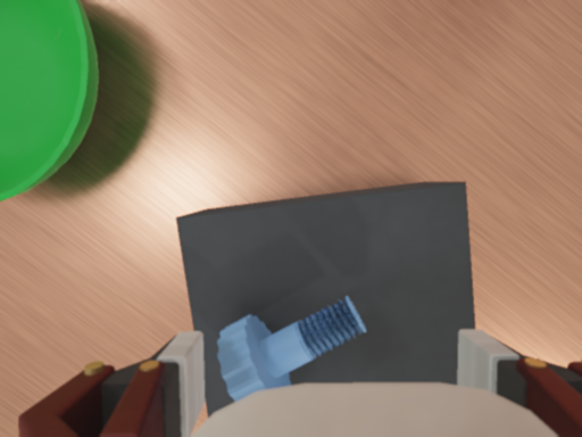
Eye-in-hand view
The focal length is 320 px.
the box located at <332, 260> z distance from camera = 0.146 m
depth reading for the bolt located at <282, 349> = 0.124 m
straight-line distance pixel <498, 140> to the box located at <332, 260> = 0.126 m
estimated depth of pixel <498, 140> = 0.187 m
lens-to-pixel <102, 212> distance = 0.198 m
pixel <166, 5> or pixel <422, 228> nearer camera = pixel <422, 228>
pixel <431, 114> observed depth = 0.187 m
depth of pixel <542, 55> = 0.182 m
